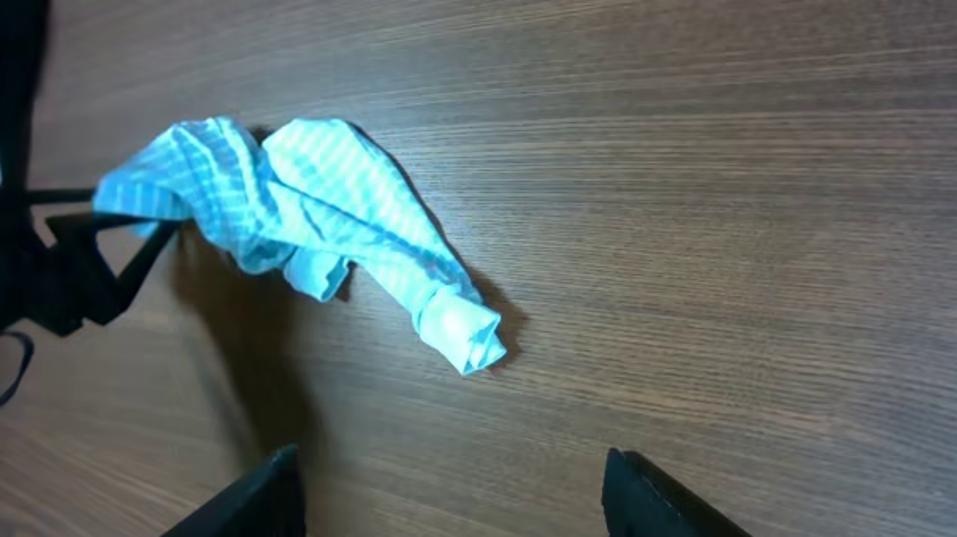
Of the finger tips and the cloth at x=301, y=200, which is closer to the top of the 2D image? the cloth at x=301, y=200
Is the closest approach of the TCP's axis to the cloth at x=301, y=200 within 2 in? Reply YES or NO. NO
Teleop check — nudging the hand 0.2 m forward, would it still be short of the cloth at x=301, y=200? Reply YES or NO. YES
